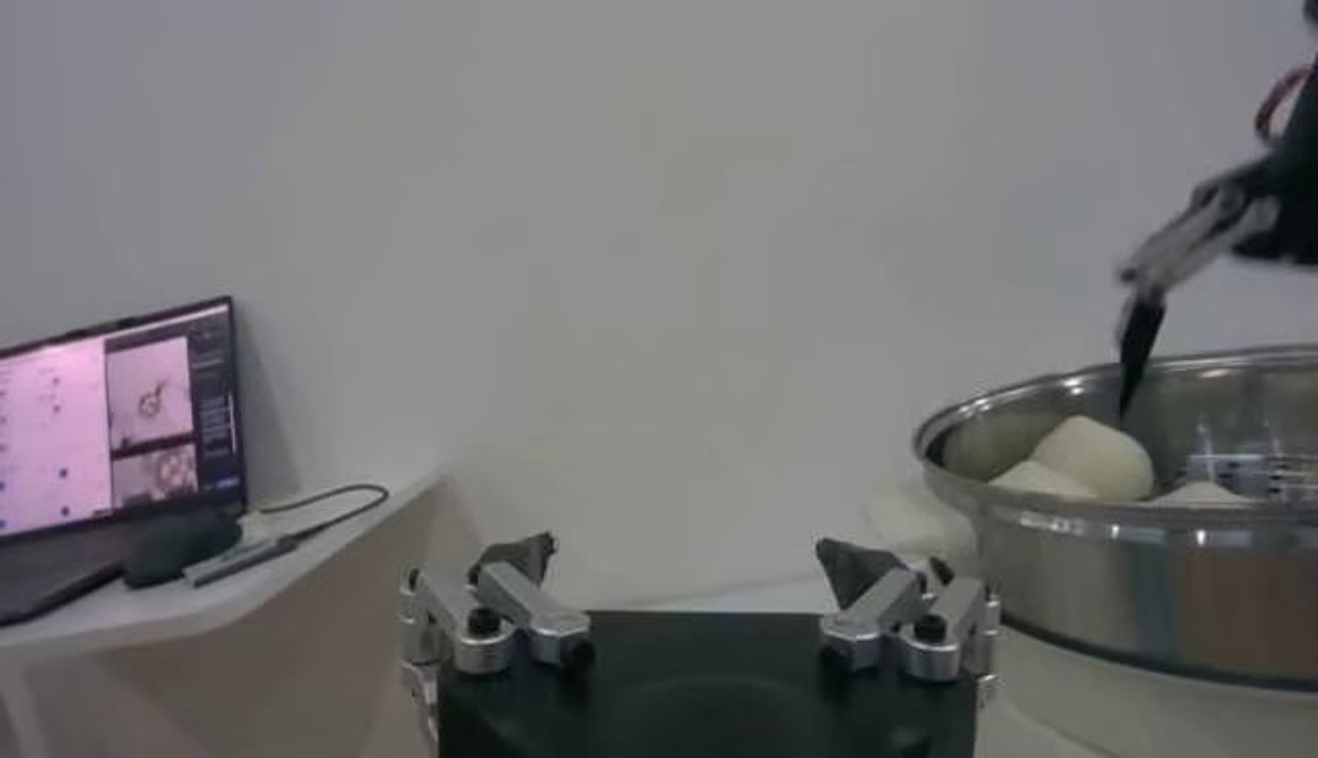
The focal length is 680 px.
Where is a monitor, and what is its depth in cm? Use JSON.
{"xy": [120, 435], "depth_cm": 82.1}
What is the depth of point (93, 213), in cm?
85.6
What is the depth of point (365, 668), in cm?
85.4
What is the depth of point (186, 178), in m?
0.828
